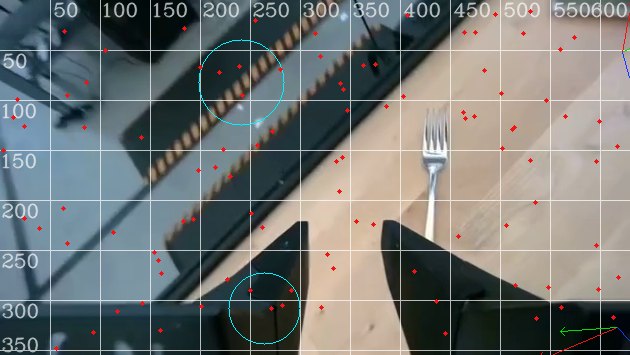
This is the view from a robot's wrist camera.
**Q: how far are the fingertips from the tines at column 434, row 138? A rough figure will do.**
about 0.27 m

